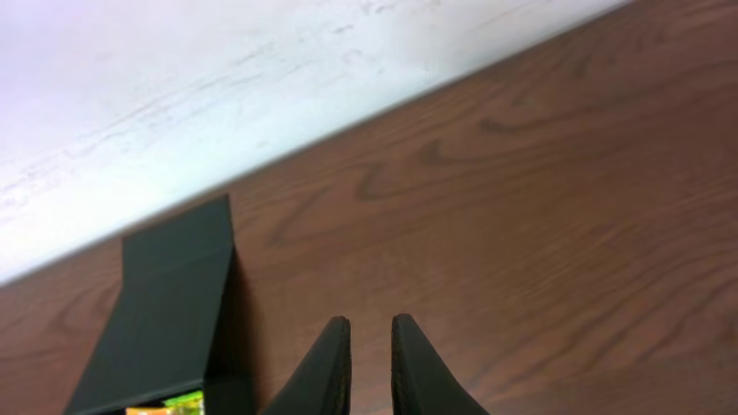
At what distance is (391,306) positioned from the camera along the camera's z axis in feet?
1.384

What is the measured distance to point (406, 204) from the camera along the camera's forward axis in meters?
0.449

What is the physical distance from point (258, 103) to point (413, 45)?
0.639ft

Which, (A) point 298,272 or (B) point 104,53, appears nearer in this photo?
(B) point 104,53

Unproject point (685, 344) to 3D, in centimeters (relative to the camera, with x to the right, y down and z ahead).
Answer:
(28.3, 12.2, 32.7)

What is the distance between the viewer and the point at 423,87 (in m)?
0.484

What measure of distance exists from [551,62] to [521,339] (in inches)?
12.41

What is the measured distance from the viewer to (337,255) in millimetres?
461

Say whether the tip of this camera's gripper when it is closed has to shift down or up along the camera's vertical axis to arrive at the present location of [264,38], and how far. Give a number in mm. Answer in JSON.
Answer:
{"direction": "up", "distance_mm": 202}

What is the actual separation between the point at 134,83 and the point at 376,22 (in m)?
0.258

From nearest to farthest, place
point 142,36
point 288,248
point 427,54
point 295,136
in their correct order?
point 142,36 < point 427,54 < point 288,248 < point 295,136

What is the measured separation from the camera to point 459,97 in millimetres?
465

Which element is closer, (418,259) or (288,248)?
(418,259)

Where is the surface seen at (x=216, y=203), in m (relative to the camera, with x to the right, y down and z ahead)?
(-0.218, -0.003, 0.546)

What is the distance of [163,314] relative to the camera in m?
0.475

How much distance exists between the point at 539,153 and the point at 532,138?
0.020 meters

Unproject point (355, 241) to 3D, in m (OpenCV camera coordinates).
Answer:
(-0.012, 0.044, 0.458)

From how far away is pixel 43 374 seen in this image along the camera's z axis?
565 millimetres

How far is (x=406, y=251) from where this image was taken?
1.421 ft

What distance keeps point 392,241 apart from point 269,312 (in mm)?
181

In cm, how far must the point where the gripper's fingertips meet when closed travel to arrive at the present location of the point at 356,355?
35.1

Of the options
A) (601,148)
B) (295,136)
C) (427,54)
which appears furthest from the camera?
(295,136)

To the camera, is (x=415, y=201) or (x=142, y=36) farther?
(x=415, y=201)

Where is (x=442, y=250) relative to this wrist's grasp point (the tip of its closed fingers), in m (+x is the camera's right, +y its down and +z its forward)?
(0.086, 0.016, 0.325)

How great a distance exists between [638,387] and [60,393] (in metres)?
0.732

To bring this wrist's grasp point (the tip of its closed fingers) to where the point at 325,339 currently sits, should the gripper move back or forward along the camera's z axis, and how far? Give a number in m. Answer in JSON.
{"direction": "back", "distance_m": 0.018}

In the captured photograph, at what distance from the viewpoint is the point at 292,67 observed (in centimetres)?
41.4
